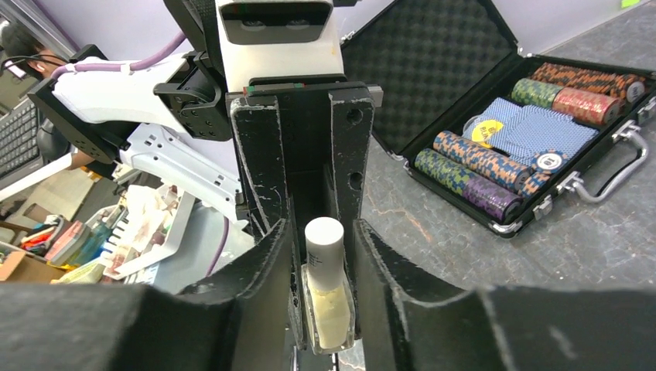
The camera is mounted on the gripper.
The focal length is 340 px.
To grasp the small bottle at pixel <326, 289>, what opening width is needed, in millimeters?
21 millimeters.
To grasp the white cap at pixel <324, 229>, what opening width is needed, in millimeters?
15 millimeters.
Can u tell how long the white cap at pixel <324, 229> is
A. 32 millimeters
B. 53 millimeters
A. 32 millimeters
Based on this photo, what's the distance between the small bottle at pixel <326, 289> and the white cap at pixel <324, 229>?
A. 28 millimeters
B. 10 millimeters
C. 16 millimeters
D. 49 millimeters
A. 28 millimeters
